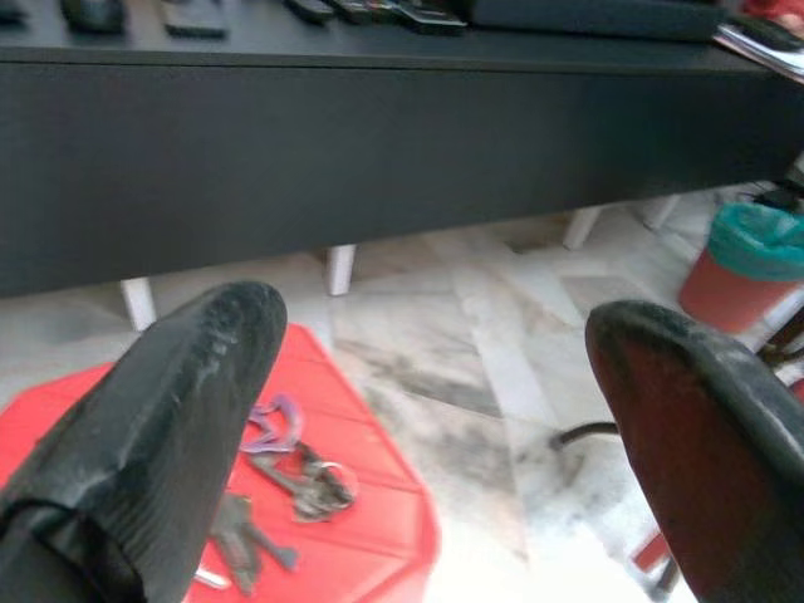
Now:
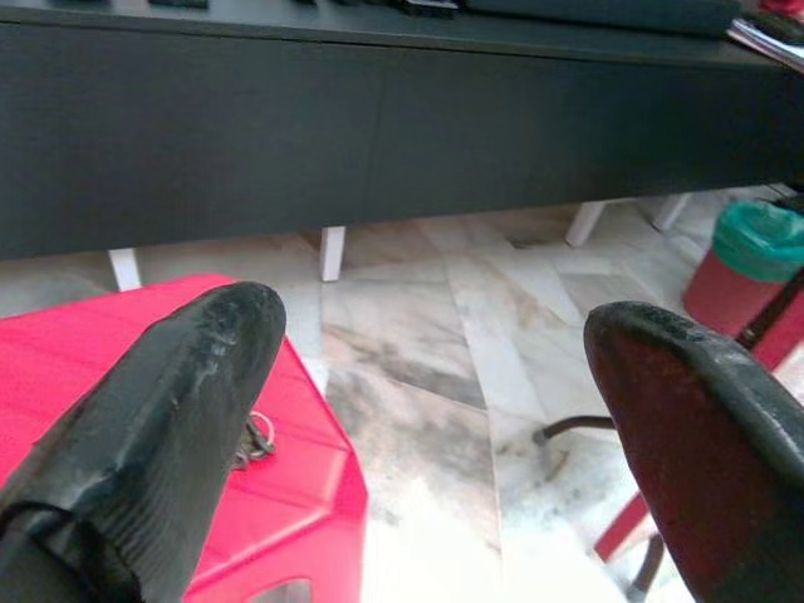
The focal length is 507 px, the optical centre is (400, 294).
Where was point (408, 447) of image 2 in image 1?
[430, 461]
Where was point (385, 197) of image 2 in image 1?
[396, 214]
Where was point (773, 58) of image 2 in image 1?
[759, 63]
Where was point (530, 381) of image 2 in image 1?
[542, 387]
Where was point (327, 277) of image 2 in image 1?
[336, 291]
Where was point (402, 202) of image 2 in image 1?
[413, 218]
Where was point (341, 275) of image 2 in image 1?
[349, 289]
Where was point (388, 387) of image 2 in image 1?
[406, 401]
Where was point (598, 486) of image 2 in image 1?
[615, 489]
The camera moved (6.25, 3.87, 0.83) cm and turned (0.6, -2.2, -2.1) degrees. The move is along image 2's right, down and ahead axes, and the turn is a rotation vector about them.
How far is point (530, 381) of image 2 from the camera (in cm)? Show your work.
Same point in image 1: (542, 387)
Lens distortion: small
Without the rotation = (542, 387) rotated by (-0.6, 2.2, 2.1) degrees = (560, 399)
Shift in x = 560 - 530 = 30 px
Pixels from centre = 560 - 400 = 160 px
Depth = (focal length * move right - pixels from centre * move ahead) / shift = (507 * 6.25 - 160 * 0.83) / 30 = (3168.75 - 132.8) / 30 = 3035.95 / 30 = 101.2 cm
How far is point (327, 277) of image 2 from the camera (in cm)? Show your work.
Same point in image 1: (336, 291)
Lens distortion: small
Without the rotation = (336, 291) rotated by (-0.6, 2.2, 2.1) degrees = (356, 294)
Shift in x = 356 - 327 = 29 px
Pixels from centre = 356 - 400 = -44 px
Depth = (focal length * move right - pixels from centre * move ahead) / shift = (507 * 6.25 - (-44) * 0.83) / 29 = (3168.75 - (-36.52)) / 29 = 3205.27 / 29 = 110.5 cm
